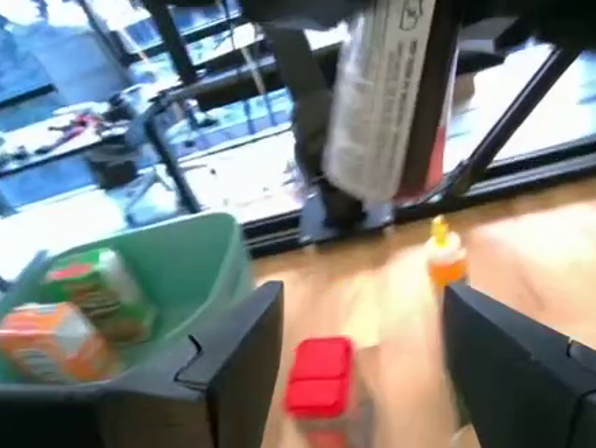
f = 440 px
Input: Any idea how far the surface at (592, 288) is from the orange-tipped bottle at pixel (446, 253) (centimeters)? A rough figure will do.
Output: ~16 centimeters
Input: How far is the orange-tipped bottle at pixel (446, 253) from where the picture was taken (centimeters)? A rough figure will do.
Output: ~37 centimeters
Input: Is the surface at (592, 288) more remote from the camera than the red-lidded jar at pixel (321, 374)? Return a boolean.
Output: True
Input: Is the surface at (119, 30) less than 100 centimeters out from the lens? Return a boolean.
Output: False
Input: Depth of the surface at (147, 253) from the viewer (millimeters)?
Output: ~534 millimeters
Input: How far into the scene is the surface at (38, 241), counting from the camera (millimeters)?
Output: ~3241 millimeters
